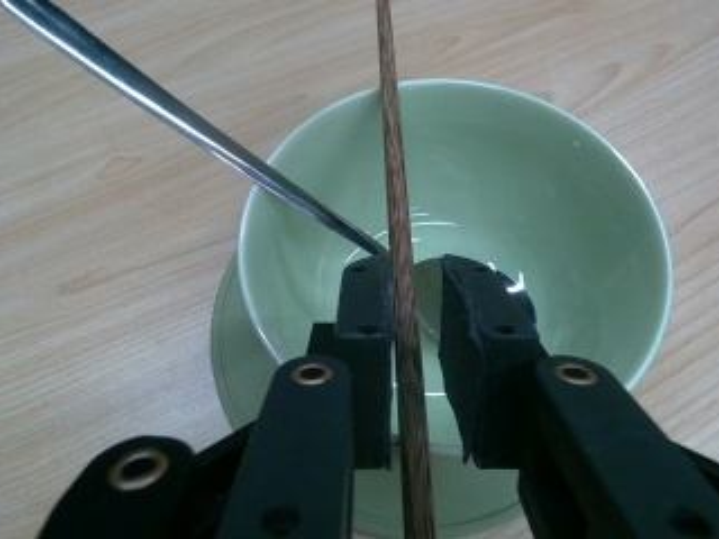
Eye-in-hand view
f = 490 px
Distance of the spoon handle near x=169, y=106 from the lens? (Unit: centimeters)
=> The camera is 13.2 centimeters from the spoon handle near x=169, y=106.
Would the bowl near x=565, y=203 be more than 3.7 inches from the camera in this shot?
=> yep
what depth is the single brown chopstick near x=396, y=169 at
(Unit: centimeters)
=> It's roughly 13.0 centimeters from the lens.
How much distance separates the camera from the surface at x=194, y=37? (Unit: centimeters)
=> Approximately 28.8 centimeters.
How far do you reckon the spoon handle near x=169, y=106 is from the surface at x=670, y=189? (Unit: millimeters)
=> That's roughly 222 millimeters.
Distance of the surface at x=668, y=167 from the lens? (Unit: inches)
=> 9.3 inches, roughly.
